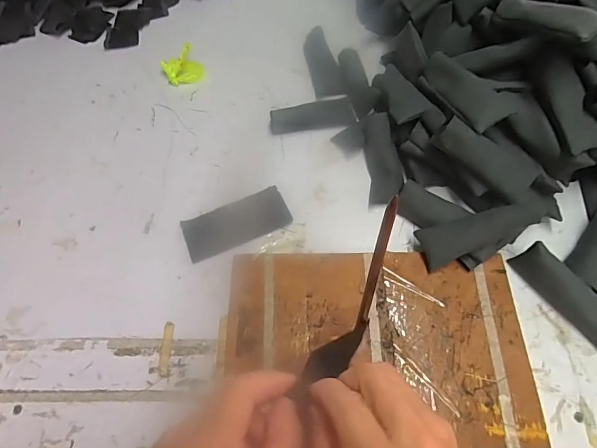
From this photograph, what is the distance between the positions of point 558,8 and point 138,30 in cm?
54.8

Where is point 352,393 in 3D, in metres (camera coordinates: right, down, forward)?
(0.028, 0.087, 0.202)

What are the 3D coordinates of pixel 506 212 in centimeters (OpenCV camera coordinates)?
(19.6, -1.1, 37.1)

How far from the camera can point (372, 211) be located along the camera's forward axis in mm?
440

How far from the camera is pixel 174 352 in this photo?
37.3 centimetres

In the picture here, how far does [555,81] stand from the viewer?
0.372 m

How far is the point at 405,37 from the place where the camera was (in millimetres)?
452

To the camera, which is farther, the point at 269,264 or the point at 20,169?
the point at 20,169

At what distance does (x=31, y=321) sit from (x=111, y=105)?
29.3 cm

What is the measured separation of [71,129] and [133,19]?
0.226 m

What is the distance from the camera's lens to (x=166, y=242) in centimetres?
42.8

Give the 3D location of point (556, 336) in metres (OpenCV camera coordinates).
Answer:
(0.244, 0.106, 0.372)

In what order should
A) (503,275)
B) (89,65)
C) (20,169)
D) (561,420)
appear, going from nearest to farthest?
(561,420) → (503,275) → (20,169) → (89,65)

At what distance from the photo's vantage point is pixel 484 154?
38.2 cm

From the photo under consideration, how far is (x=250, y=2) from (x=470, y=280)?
1.776 feet

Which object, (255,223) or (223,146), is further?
(223,146)

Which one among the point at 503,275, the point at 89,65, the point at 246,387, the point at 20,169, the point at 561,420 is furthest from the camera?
the point at 89,65

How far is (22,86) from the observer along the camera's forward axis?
55.0 cm

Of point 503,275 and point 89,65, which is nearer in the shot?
point 503,275

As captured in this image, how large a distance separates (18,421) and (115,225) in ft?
0.660

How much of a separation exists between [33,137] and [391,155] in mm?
448

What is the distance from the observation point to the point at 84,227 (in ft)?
1.449

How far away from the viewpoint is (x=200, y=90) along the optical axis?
1.776 feet
